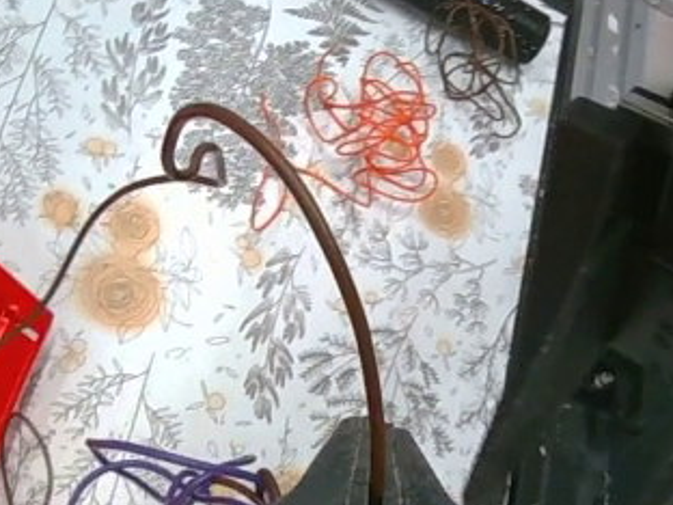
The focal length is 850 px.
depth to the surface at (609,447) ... 533mm
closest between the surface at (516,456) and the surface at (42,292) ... the surface at (516,456)
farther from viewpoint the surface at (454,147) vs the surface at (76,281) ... the surface at (454,147)
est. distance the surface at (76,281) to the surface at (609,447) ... 343mm
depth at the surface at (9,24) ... 504mm
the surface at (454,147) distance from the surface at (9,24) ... 286mm
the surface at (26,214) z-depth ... 459mm
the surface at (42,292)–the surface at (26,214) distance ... 45mm
